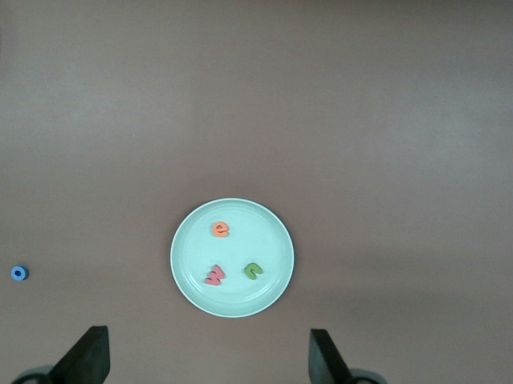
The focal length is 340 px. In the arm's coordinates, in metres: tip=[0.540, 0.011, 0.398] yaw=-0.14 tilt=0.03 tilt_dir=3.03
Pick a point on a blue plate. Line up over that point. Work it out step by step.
Blue plate: at (256, 243)
Spot straight below the gripper: (233, 220)
Error right in the picture: about 0.037 m
Error up in the picture: about -0.039 m
Picture right, in the arm's axes = (cos(yaw), sin(yaw)) = (cos(-0.14), sin(-0.14)) = (0.990, -0.140)
Picture up, in the arm's axes = (-sin(yaw), cos(yaw)) = (0.140, 0.990)
Move = error right * picture right + error up * picture up = 0.037 * (0.990, -0.140) + (-0.039) * (0.140, 0.990) = (0.031, -0.044) m
New position = tip + move = (0.540, 0.011) + (0.031, -0.044) = (0.571, -0.033) m
Distance to move = sqrt(0.031^2 + (-0.044)^2) = 0.054 m
Lined up already (within 0.02 m)? 0.054 >= 0.02, so no
